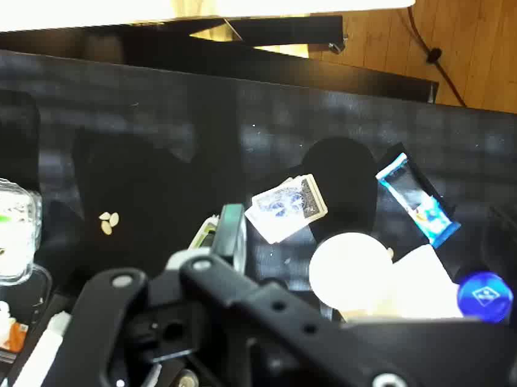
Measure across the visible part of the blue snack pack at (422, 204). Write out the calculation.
Physical size ≈ 14.1 cm
Edge pixels: (388, 164), (449, 236)
Size in pixels = √((449 − 388)² + (236 − 164)²) = 94 px
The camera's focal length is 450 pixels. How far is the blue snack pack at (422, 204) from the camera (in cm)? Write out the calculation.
Depth = focal length × physical size / size in pixels = 450 × 14.1 / 94 = 67.5 cm
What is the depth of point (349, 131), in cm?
63.3
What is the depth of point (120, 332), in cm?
9.1
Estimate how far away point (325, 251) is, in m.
0.603
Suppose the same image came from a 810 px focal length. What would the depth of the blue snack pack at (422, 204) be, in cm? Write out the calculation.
Depth = focal length × physical size / size in pixels = 810 × 14.1 / 94 = 121.5 cm
